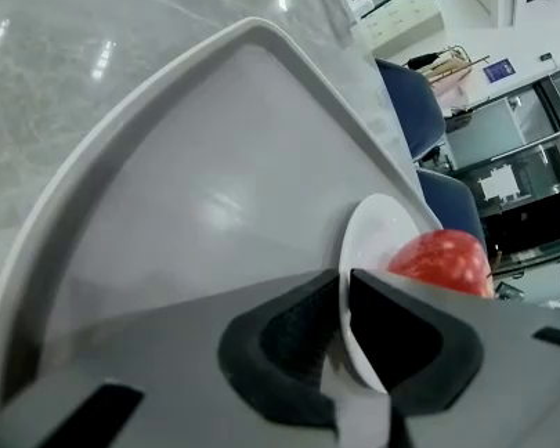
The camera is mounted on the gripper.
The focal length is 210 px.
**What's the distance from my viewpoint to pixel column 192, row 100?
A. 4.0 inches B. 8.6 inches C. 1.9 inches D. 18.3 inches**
A

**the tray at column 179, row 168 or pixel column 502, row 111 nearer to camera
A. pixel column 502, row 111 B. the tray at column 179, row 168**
B

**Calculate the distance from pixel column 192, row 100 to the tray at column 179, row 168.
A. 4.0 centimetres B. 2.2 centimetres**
A

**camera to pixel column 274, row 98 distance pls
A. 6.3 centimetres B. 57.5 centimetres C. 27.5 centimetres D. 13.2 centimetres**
D

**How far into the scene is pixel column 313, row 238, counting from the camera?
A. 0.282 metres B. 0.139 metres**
B

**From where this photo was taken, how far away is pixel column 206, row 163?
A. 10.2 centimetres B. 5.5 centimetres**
A

